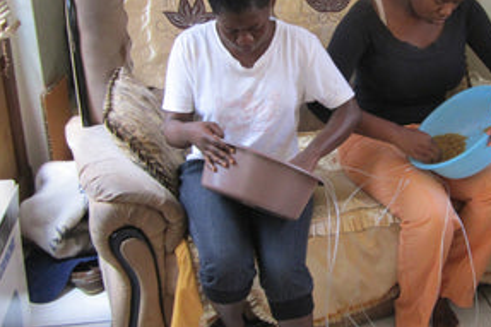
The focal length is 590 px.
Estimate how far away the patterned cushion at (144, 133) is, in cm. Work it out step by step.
Edges: (120, 67), (175, 196)
Physical size ≈ 37.7 cm
Size in pixels = √((175 − 120)² + (196 − 67)²) = 140 px
Distance = focal length × physical size / size in pixels = 590 × 37.7 / 140 = 158.9 cm
